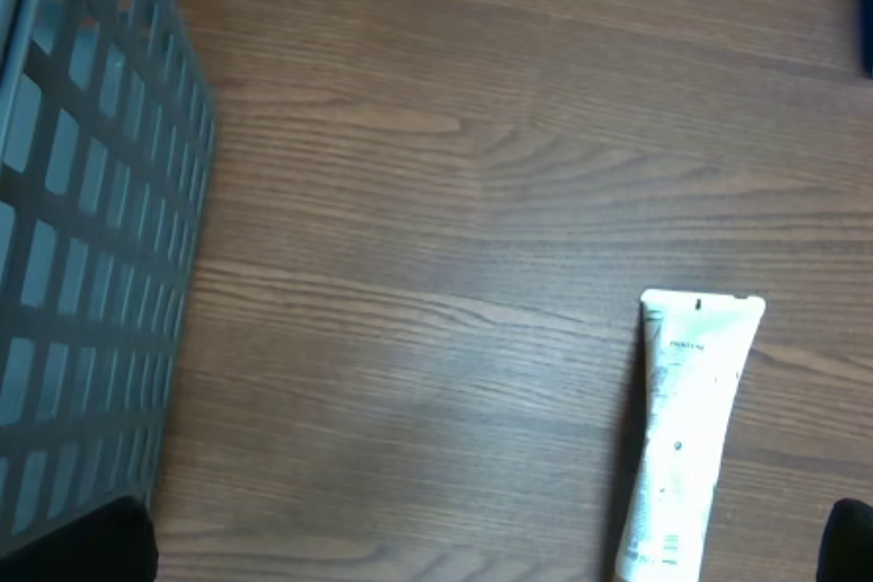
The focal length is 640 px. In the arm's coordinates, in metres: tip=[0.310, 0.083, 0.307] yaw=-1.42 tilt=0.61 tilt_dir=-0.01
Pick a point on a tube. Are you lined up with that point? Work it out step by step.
Tube: pixel (698, 325)
Spot straight below the gripper: (420, 431)
Gap right in the picture ≈ 0.172 m
Gap up in the picture ≈ 0.069 m
Picture right, in the arm's axes = (cos(yaw), sin(yaw)) = (cos(-1.42), sin(-1.42)) = (0.150, -0.989)
Picture up, in the arm's axes = (-sin(yaw), cos(yaw)) = (0.989, 0.150)
Move = gap right × picture right + gap up × picture up = 0.172 × (0.150, -0.989) + 0.069 × (0.989, 0.150) = (0.094, -0.160) m
Goal = tip + move = (0.310, 0.083) + (0.094, -0.160) = (0.404, -0.077) m
Length of the move = √(0.094² + (-0.160)²) = 0.186 m
Lined up (within 0.02 m)? 0.186 ≥ 0.02, so no
